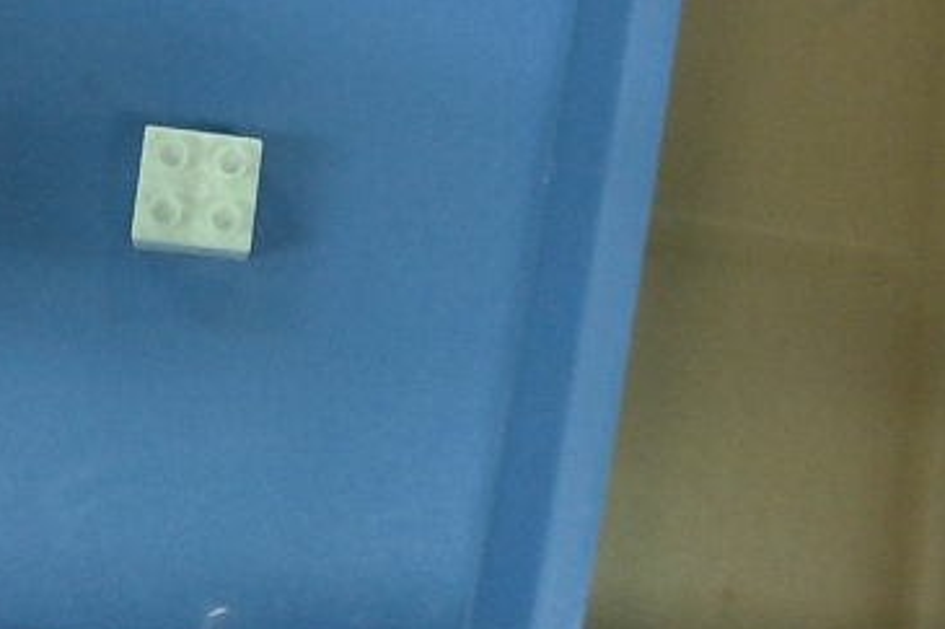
the block aperture needed ... 0.032 metres
distance from camera to the block ... 0.337 metres
